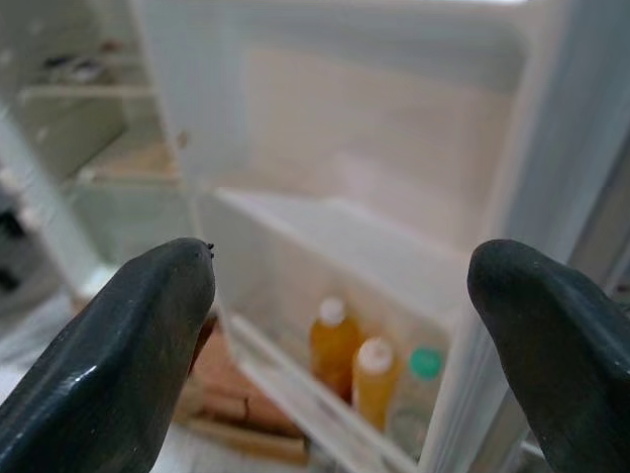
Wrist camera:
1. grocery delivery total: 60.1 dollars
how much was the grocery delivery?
the grocery delivery came to 60.1 dollars.
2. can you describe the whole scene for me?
a fridge is standing open, and its white door has a few bottles sitting in the bottom rack, two with orange contents and one clear with a green cap. two dark gripper fingers stick in from the left and right sides. the view is a bit blurry, with shelves inside the fridge at the left and something brown below them.
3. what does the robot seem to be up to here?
reaching into an open fridge door
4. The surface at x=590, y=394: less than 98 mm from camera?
yes
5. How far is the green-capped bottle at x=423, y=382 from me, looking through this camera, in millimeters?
~422 mm
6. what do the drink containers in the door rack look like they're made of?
probably plastic
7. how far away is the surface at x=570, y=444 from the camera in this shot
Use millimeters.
~67 mm
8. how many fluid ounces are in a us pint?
there are 16 us fluid ounces in a us pint.
